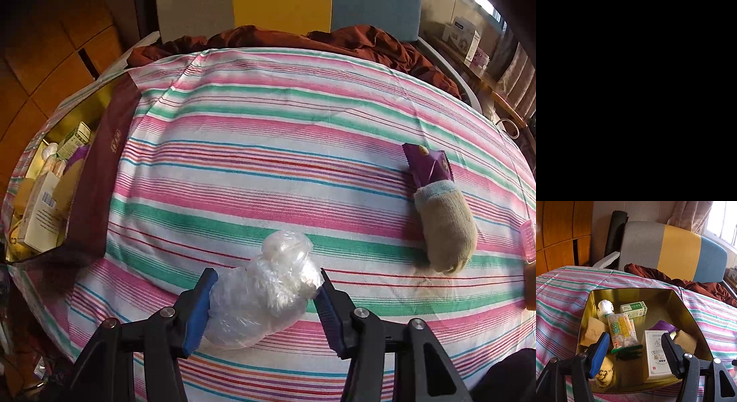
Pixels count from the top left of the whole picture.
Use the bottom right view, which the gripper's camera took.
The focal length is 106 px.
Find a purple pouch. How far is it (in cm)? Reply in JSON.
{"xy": [661, 326], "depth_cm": 25.3}
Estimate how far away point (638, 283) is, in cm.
45.3
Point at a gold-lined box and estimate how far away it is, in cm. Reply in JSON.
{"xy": [681, 315], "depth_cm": 30.1}
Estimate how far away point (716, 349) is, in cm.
23.2
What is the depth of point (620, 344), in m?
0.189
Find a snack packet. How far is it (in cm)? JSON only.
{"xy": [622, 332], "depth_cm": 21.1}
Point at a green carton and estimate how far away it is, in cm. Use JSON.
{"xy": [634, 309], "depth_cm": 28.9}
